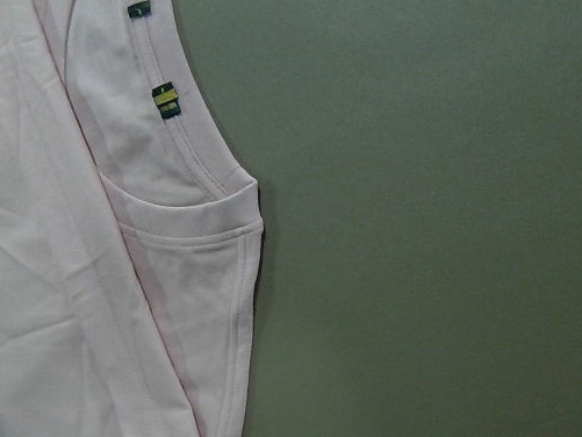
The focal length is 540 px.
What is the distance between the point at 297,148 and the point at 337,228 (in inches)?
1.72

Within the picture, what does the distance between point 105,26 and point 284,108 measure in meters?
0.110

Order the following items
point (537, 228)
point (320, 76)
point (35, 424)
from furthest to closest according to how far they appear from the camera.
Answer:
point (35, 424), point (320, 76), point (537, 228)

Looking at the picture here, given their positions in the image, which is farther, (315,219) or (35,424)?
(35,424)

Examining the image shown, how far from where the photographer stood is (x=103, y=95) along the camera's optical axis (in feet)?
0.952

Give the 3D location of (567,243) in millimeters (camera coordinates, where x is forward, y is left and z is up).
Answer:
(234, -120, -11)

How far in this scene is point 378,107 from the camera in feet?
0.832

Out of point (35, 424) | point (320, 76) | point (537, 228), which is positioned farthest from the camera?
point (35, 424)

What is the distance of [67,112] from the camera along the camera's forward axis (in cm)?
29.1

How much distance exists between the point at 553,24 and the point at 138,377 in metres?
0.262

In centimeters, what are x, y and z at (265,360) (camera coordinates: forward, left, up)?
(26.9, 1.3, -7.2)

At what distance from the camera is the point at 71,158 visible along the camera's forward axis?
29.0 cm

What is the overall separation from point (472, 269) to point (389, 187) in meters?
0.053

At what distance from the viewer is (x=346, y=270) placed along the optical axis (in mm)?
259

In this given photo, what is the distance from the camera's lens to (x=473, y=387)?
0.804 ft

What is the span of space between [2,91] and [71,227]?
88 mm

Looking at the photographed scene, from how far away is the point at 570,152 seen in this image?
233 mm

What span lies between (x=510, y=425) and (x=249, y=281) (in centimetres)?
13.8

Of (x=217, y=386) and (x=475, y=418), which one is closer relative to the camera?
(x=475, y=418)

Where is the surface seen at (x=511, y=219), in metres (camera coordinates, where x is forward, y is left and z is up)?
(0.240, -0.098, 0.000)

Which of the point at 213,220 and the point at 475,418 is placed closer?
the point at 475,418

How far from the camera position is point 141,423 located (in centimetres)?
28.5

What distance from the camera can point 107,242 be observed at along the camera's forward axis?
0.941 feet
